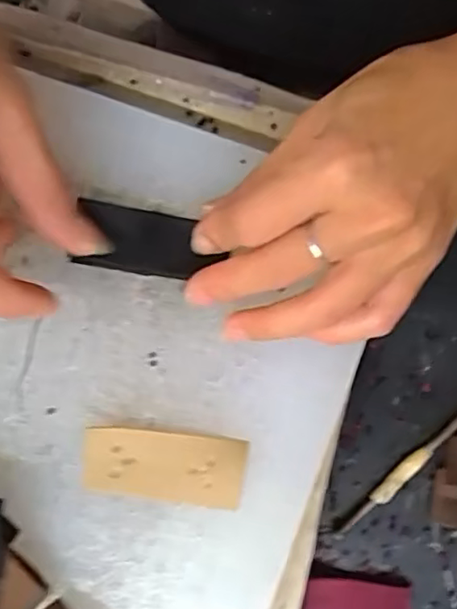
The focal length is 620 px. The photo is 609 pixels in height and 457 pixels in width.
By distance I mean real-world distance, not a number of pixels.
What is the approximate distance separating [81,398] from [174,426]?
0.131 feet

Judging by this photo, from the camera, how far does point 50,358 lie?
261mm

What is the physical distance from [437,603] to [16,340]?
220 mm

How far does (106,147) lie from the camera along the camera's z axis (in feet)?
0.932

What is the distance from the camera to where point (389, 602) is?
275mm

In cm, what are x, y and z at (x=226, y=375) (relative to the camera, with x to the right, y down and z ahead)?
(-0.1, 2.9, 25.3)

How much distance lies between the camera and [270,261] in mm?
221

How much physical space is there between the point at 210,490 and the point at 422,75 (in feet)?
0.557

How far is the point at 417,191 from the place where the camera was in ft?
0.659

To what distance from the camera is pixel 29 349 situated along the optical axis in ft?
0.861

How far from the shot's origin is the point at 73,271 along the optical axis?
26.2 cm

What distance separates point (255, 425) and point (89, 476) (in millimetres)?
69

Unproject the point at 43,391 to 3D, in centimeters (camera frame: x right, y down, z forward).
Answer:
(-7.6, 3.6, 26.0)

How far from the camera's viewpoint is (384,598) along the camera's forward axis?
276mm

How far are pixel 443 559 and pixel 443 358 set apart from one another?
0.093 meters

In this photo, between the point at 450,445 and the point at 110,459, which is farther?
the point at 450,445

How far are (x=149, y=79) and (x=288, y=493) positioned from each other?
0.196m

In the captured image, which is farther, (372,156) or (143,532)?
(143,532)

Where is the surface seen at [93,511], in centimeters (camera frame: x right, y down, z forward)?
(-5.4, 8.3, 25.1)

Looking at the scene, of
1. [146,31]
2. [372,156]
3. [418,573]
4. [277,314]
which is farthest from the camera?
[146,31]

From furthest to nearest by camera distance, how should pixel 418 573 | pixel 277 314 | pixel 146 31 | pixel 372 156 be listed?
pixel 146 31 > pixel 418 573 > pixel 277 314 > pixel 372 156

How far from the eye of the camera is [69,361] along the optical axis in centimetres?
26.0
